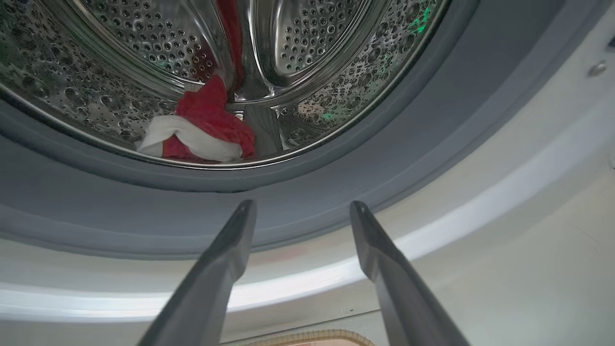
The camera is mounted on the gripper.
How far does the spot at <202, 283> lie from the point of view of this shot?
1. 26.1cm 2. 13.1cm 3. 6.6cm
3.
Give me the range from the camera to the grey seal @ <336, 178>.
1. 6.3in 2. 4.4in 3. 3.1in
1.
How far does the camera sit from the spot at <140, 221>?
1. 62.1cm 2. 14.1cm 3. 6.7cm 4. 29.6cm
2.
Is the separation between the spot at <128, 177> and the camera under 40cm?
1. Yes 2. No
1.
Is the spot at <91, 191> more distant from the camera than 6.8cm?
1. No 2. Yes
2.
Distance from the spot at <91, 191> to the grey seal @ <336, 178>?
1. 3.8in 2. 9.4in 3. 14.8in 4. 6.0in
4.
